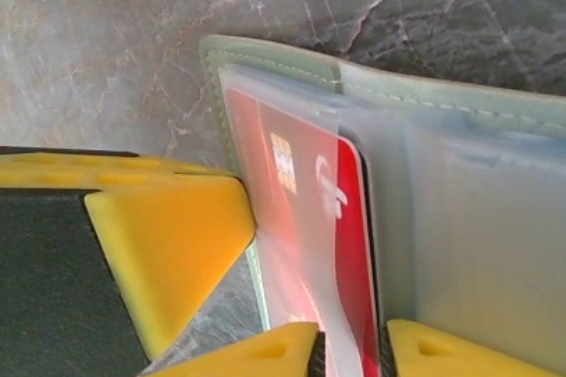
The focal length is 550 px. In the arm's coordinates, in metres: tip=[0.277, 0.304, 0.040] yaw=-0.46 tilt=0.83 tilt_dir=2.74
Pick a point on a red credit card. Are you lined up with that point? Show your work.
Red credit card: pixel (303, 228)
Spot straight below the gripper: (382, 322)
Gap right in the image ≈ -0.025 m
Gap up in the image ≈ 0.005 m
Image right, in the arm's axes = (cos(yaw), sin(yaw)) = (cos(-0.46), sin(-0.46)) = (0.896, -0.444)
Image up, in the arm's axes = (-sin(yaw), cos(yaw)) = (0.444, 0.896)
Move = gap right × image right + gap up × image up = -0.025 × (0.896, -0.444) + 0.005 × (0.444, 0.896) = (-0.020, 0.016) m
Target = tip + move = (0.277, 0.304) + (-0.020, 0.016) = (0.257, 0.320) m
Length of the move = √((-0.020)² + 0.016²) = 0.026 m
Lined up (within 0.02 m)? 0.026 ≥ 0.02, so no
